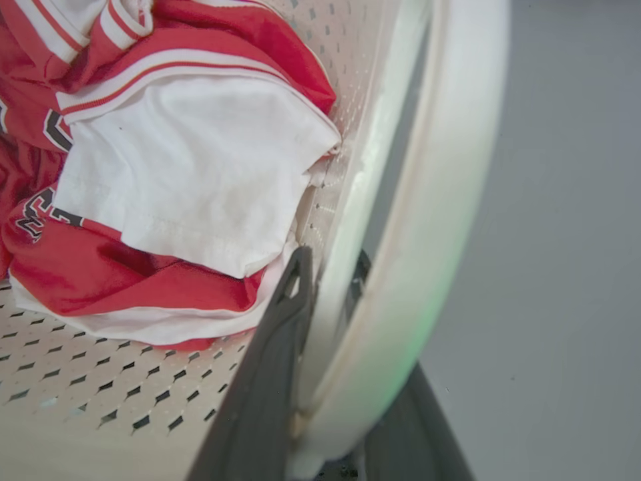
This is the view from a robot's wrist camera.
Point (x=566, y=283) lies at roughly 14.6 inches from the camera.
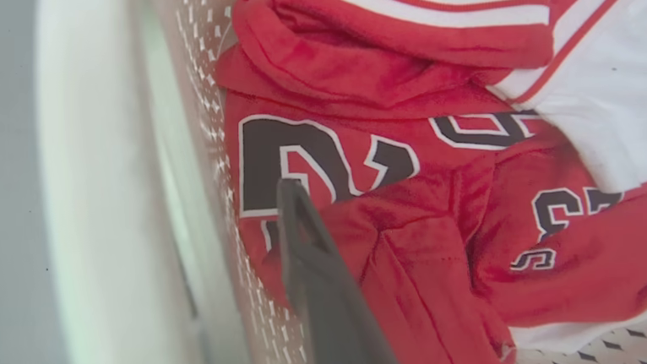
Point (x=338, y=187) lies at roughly 8.0 inches from the camera.
